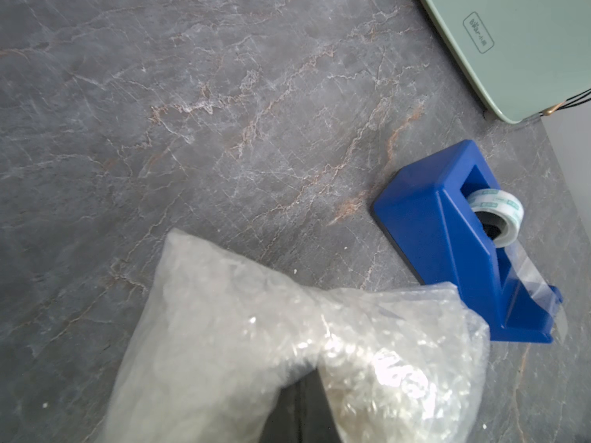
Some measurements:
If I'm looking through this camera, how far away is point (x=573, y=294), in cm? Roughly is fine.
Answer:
Estimated at 37cm.
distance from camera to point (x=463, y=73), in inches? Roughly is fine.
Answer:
Roughly 12in.
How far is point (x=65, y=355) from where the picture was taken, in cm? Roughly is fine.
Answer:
Depth: 12cm.
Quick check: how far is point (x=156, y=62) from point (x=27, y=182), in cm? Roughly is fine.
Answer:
Roughly 9cm.
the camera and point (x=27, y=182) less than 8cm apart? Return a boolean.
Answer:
false
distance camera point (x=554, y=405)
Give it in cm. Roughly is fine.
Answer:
30cm, roughly.
